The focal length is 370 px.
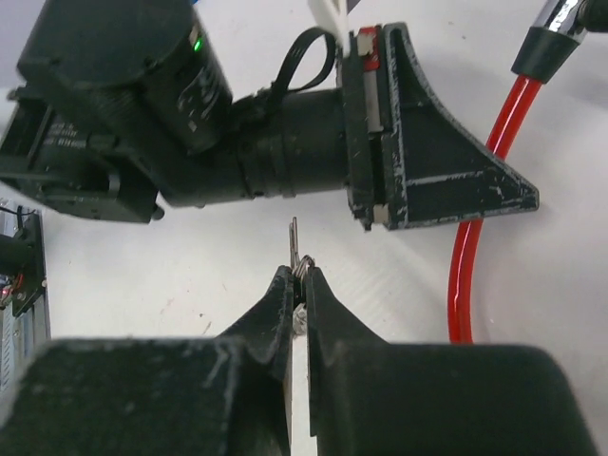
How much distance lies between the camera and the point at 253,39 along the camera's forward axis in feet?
1.59

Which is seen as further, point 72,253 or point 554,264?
point 72,253

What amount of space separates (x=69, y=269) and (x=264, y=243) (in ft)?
1.17

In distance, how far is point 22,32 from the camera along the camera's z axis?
669mm

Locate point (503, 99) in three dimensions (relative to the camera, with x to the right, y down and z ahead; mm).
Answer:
(144, -96, 268)

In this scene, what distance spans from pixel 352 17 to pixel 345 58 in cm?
26.6

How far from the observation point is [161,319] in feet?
1.26

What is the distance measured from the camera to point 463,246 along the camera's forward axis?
0.21 m

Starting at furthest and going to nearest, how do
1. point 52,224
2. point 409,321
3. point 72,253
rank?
point 52,224 → point 72,253 → point 409,321

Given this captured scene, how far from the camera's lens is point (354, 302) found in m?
0.28

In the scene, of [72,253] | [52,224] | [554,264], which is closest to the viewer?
[554,264]

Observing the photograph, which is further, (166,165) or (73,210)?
(73,210)

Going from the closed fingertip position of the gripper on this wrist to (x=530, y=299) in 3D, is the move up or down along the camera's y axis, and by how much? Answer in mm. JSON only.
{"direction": "down", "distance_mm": 23}

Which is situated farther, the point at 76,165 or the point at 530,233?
the point at 530,233

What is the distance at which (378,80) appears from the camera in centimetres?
17.8

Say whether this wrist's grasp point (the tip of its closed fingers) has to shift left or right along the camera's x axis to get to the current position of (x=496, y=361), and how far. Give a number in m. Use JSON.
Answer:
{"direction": "right", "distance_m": 0.019}

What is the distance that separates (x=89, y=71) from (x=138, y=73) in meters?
0.02

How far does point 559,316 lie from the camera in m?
0.20

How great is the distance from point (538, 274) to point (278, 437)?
207mm

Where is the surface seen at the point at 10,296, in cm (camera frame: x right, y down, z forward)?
(-47.5, 10.7, 59.0)

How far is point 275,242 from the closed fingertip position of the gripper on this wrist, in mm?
190

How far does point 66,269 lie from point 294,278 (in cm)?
53.4

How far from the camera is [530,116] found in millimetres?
253

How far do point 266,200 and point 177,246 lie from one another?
126mm

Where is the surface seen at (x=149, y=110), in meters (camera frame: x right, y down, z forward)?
(-0.059, -0.046, 0.140)

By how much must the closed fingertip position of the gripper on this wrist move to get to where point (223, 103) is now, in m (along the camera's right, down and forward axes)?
(-0.035, -0.074, 0.013)

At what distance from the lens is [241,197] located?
204mm
